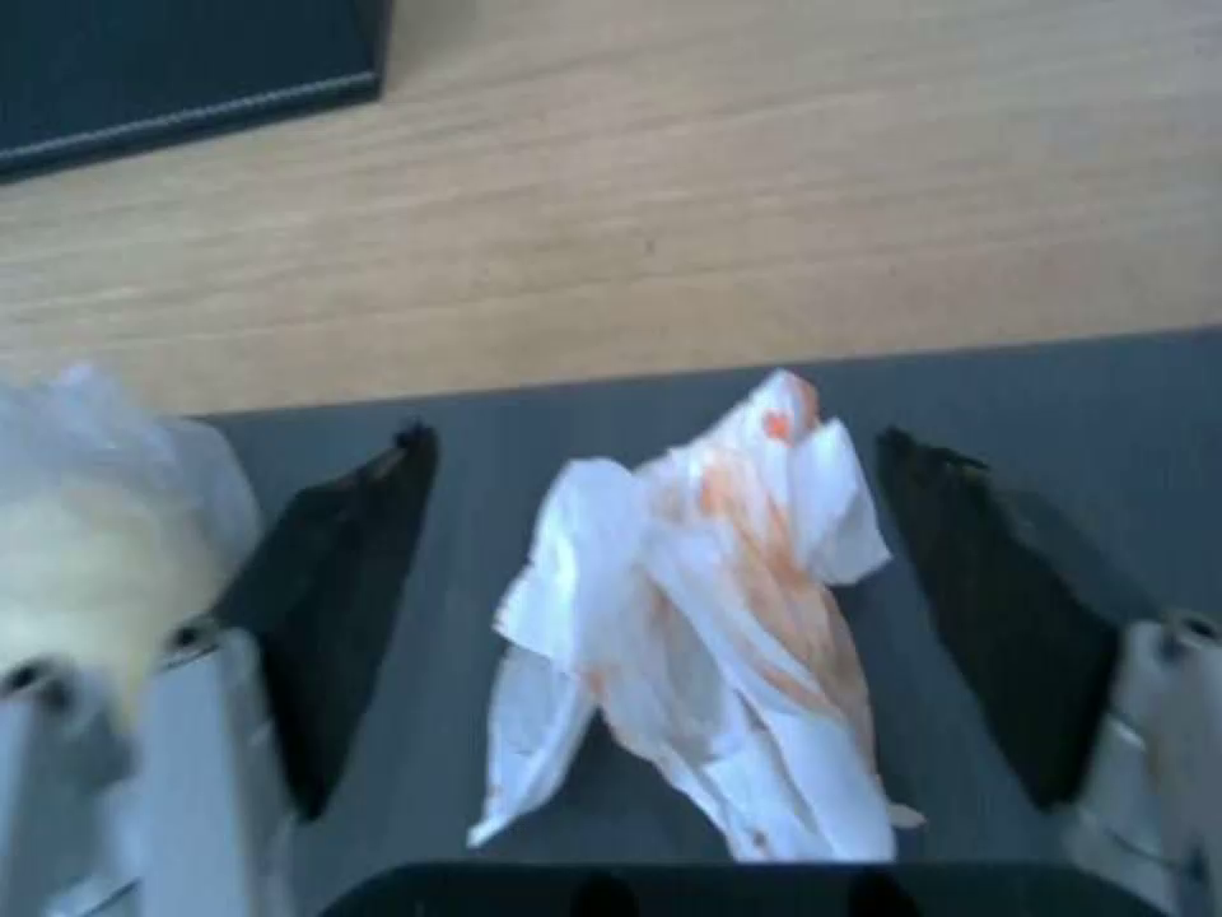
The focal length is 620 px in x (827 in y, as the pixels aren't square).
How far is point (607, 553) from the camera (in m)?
0.123
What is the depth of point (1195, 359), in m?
0.168
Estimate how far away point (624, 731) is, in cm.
11.4
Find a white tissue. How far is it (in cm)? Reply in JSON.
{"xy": [672, 609], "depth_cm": 11.9}
